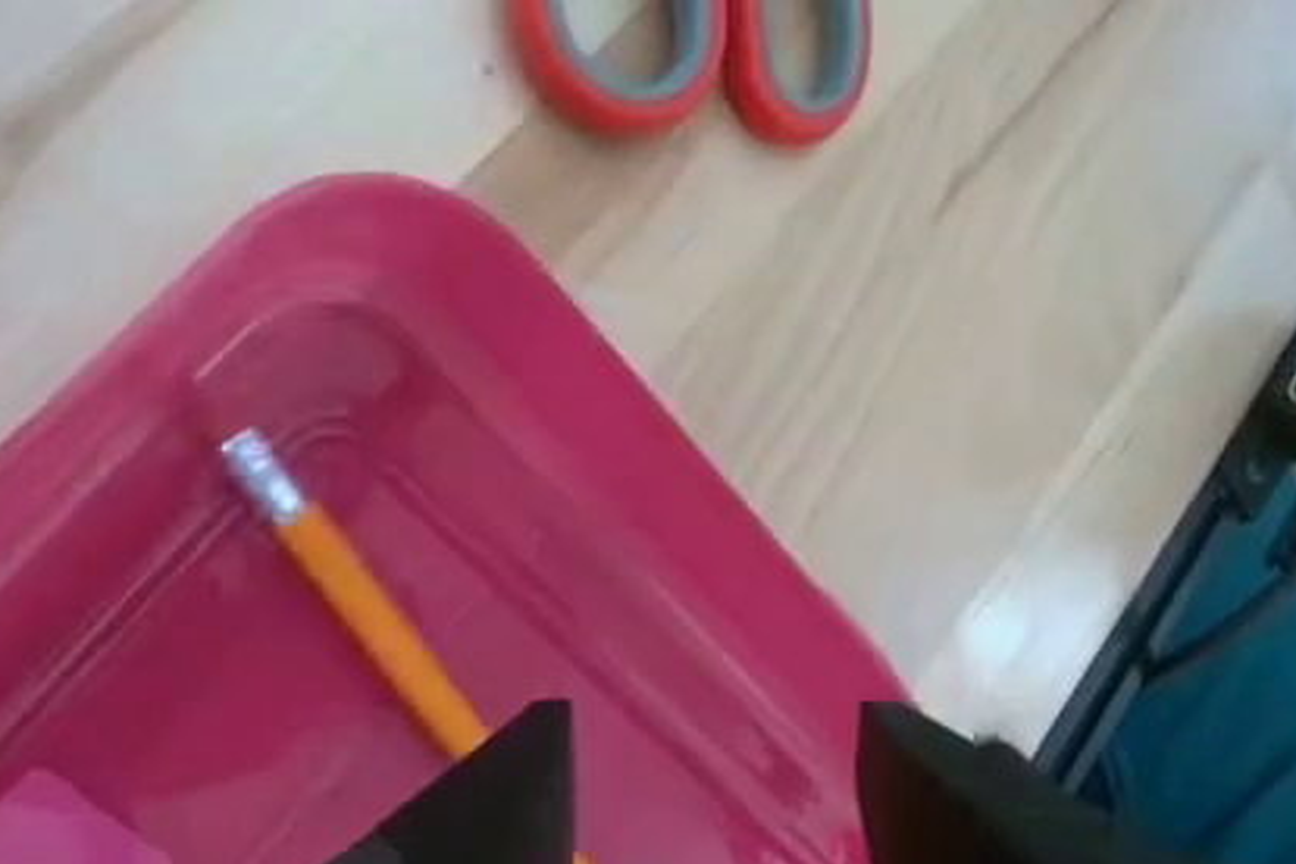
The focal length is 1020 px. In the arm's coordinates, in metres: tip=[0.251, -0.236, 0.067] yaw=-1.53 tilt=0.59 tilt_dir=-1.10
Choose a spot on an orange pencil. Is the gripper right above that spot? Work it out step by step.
Orange pencil: at (305, 530)
Spot straight below the gripper: (465, 642)
Gap right in the picture: about -0.026 m
Gap up in the picture: about 0.020 m
Picture right, in the arm's axes = (cos(yaw), sin(yaw)) = (cos(-1.53), sin(-1.53)) = (0.041, -0.999)
Picture up, in the arm's axes = (-sin(yaw), cos(yaw)) = (0.999, 0.041)
Move = gap right * picture right + gap up * picture up = -0.026 * (0.041, -0.999) + 0.020 * (0.999, 0.041) = (0.019, 0.027) m
Goal = tip + move = (0.251, -0.236) + (0.019, 0.027) = (0.270, -0.209) m
Distance to move = sqrt(0.019^2 + 0.027^2) = 0.033 m
Lined up (within 0.02 m)? 0.033 >= 0.02, so no
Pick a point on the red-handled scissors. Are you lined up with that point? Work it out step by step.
Red-handled scissors: at (640, 114)
Spot straight below the gripper: (465, 642)
Gap right in the picture: about 0.030 m
Gap up in the picture: about 0.089 m
Picture right, in the arm's axes = (cos(yaw), sin(yaw)) = (cos(-1.53), sin(-1.53)) = (0.041, -0.999)
Picture up, in the arm's axes = (-sin(yaw), cos(yaw)) = (0.999, 0.041)
Move = gap right * picture right + gap up * picture up = 0.030 * (0.041, -0.999) + 0.089 * (0.999, 0.041) = (0.090, -0.026) m
Goal = tip + move = (0.251, -0.236) + (0.090, -0.026) = (0.341, -0.262) m
Distance to move = sqrt(0.090^2 + (-0.026)^2) = 0.094 m
Lined up (within 0.02 m)? 0.094 >= 0.02, so no
